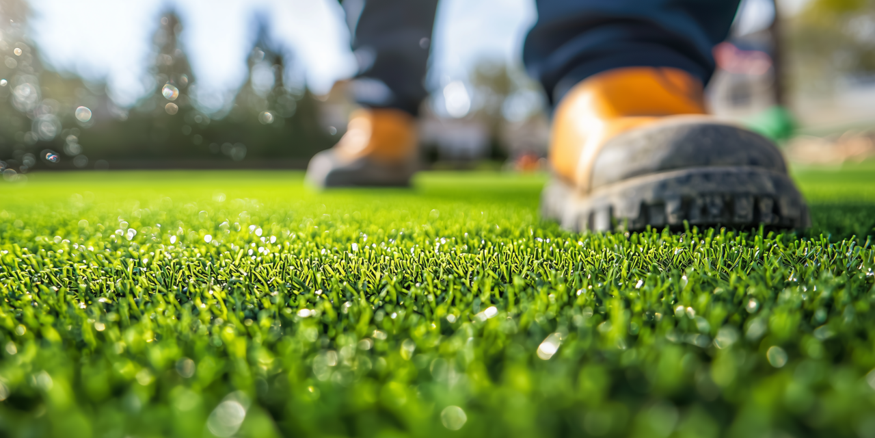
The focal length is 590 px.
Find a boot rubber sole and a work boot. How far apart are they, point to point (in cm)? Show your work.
Boot rubber sole: pixel (680, 200), depth ≈ 30.7 cm
Work boot: pixel (660, 159), depth ≈ 32.0 cm
Difference in the image plane ≈ 2.3 cm
Depth difference = 32.0 − 30.7 = 1.3 cm
Total distance = √(difference in the image plane² + depth difference²) = √(2.3² + 1.3²) = 2.6 cm
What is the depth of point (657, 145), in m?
0.326
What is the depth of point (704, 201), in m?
0.305
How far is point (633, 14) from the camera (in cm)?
43.9
